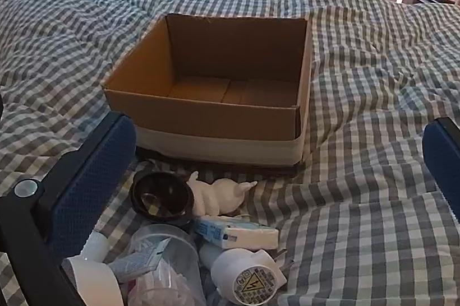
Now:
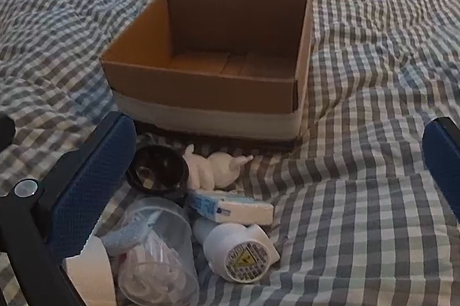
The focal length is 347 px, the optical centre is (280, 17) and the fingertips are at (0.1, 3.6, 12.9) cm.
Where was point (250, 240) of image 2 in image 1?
[257, 265]
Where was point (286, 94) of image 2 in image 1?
[288, 121]
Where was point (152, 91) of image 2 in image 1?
[156, 119]
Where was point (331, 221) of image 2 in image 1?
[336, 244]
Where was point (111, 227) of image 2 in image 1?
[118, 254]
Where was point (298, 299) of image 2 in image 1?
out of view
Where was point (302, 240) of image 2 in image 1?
[308, 264]
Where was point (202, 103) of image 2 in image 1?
[205, 130]
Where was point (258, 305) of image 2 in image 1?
out of view
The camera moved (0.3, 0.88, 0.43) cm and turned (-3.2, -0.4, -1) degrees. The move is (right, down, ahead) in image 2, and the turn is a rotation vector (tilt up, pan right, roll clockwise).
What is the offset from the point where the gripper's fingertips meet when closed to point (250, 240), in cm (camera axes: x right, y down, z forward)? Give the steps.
In image 1: (257, 265)
Lens distortion: too large to triangulate
Depth by eye ≈ 19.9 cm
Right of the camera ≈ -2.1 cm
Down from the camera ≈ 15.1 cm
Offset = (right, down, depth) - fingertips = (-2.1, 15.1, 19.9) - (0.1, 3.6, 12.9) = (-2.2, 11.5, 7.0) cm
Between the fingers? no
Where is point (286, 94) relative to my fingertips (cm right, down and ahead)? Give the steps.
In image 1: (288, 121)
Lens distortion: small
With the camera's turn undone = (288, 121) rotated by (3.2, 0.4, 1) degrees = (289, 100)
Shift in y = 100 - 94 = 6 px, too small to triangulate
Depth by eye ≈ 32.3 cm
Right of the camera = (x - centre x) × depth / focal length = (286 - 280) × 32.3 / 347 = 0.6 cm
Down from the camera = (y - centre y) × depth / focal length = (94 - 17) × 32.3 / 347 = 7.2 cm
Offset = (right, down, depth) - fingertips = (0.6, 7.2, 32.3) - (0.1, 3.6, 12.9) = (0.5, 3.6, 19.4) cm
Between the fingers? no
